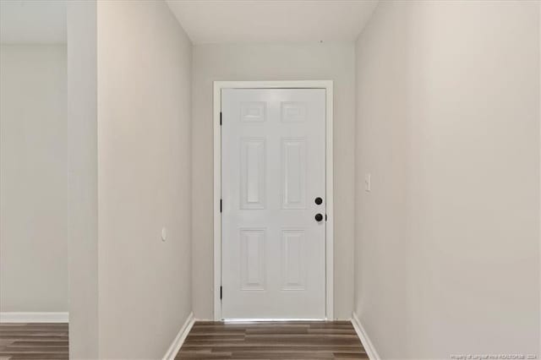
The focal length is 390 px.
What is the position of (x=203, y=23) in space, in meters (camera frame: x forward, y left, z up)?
(2.93, 0.51, 1.18)

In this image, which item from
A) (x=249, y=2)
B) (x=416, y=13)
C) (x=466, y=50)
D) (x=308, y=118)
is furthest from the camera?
(x=308, y=118)

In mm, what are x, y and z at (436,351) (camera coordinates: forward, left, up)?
(1665, -712, -733)

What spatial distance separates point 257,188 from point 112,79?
5.99 ft

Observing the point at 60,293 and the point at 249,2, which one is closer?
the point at 249,2

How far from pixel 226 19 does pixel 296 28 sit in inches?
21.8

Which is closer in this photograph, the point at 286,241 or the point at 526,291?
the point at 526,291

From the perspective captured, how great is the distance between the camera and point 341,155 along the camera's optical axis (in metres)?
3.39

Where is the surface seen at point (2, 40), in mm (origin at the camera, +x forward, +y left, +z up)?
(3305, 2275, 1190)

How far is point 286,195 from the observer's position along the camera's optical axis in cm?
341

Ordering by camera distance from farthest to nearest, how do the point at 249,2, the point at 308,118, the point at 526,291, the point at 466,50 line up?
the point at 308,118 → the point at 249,2 → the point at 466,50 → the point at 526,291

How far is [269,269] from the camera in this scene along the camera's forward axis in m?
3.43

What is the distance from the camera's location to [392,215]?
2279 millimetres

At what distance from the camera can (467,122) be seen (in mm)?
1369

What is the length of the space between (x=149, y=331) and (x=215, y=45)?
2.37 m

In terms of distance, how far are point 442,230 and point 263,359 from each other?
5.66 feet

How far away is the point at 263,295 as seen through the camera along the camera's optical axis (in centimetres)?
344

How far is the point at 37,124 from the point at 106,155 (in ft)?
7.05

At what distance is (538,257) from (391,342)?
4.87 ft

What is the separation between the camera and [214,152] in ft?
11.1

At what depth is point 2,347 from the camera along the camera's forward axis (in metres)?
2.91

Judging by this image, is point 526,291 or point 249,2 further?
point 249,2

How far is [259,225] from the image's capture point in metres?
3.42
